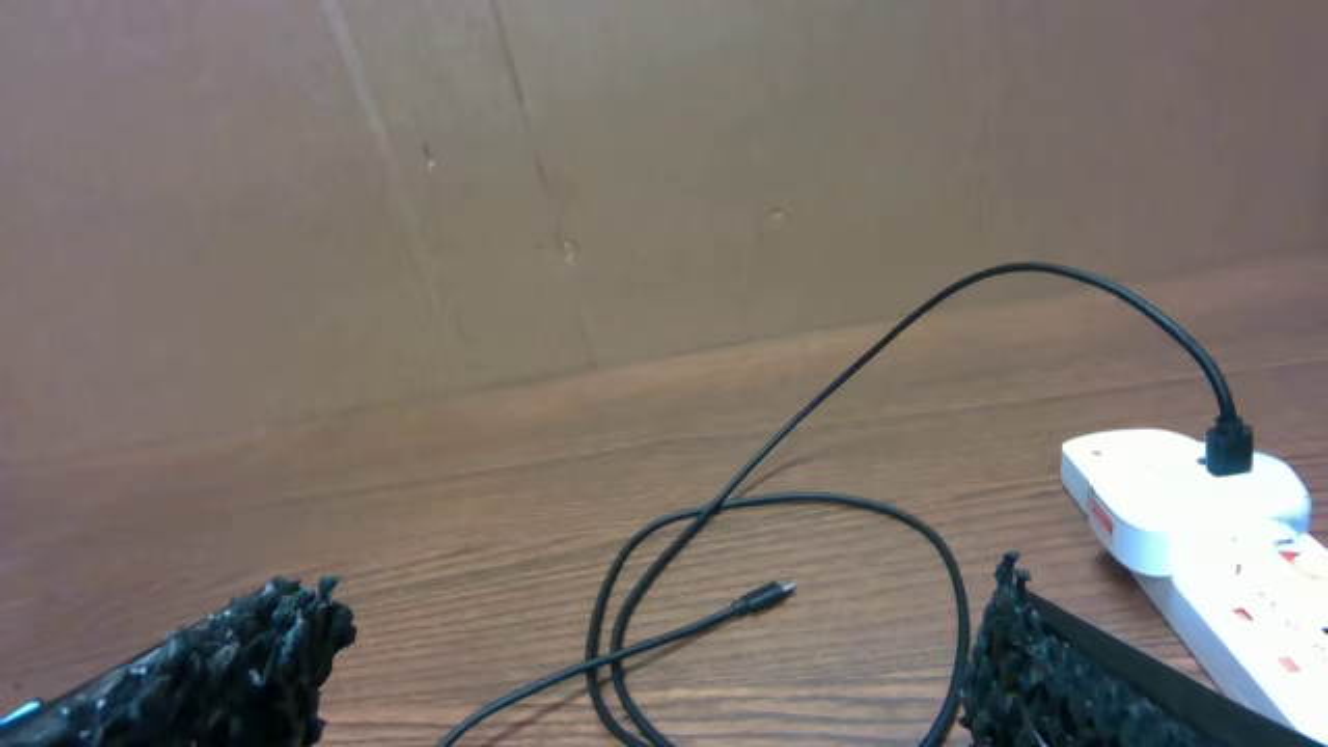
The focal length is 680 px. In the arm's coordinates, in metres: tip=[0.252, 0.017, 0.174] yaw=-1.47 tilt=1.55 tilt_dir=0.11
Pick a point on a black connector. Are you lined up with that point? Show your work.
Black connector: at (1229, 459)
Where the gripper would land if lowered vertically: below the picture
Error right in the picture: about 0.200 m
Error up in the picture: about 0.152 m
Picture right, in the arm's axes = (cos(yaw), sin(yaw)) = (cos(-1.47), sin(-1.47)) = (0.101, -0.995)
Picture up, in the arm's axes = (-sin(yaw), cos(yaw)) = (0.995, 0.101)
Move = error right * picture right + error up * picture up = 0.200 * (0.101, -0.995) + 0.152 * (0.995, 0.101) = (0.171, -0.184) m
Target = tip + move = (0.252, 0.017) + (0.171, -0.184) = (0.423, -0.167) m
Length of the move = sqrt(0.171^2 + (-0.184)^2) = 0.251 m
Lined up (within 0.02 m)? 0.251 >= 0.02, so no
